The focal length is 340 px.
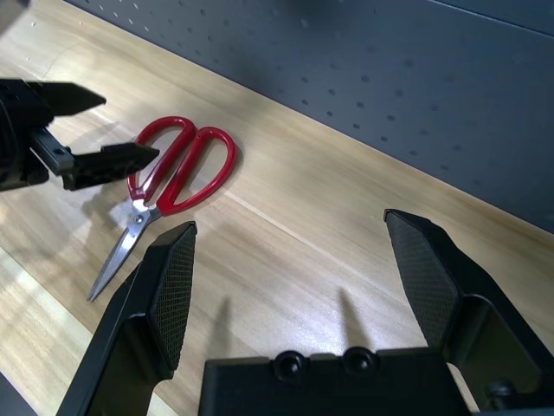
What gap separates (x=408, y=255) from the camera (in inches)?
4.36

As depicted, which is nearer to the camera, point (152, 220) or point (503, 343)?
point (503, 343)

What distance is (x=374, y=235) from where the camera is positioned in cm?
25.6

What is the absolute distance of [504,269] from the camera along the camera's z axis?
0.781 ft

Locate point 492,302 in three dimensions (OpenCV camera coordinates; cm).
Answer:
(4.9, 2.1, 7.5)

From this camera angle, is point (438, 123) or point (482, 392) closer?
point (482, 392)

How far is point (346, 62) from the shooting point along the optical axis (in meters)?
0.243

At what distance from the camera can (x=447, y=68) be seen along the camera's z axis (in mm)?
202

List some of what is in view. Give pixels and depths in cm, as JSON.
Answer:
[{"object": "scissors", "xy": [177, 169], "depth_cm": 28.7}]

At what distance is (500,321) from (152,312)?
0.078m

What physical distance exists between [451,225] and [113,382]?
0.248 m

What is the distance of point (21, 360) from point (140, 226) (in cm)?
12.4

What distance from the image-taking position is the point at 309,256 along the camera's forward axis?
0.831 ft

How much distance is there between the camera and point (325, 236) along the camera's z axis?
0.846ft

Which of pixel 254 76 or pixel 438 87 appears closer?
pixel 438 87

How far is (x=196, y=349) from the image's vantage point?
23.2 cm

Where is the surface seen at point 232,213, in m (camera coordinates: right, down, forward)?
(-0.032, 0.004, 0.271)

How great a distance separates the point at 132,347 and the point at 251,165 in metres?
0.220
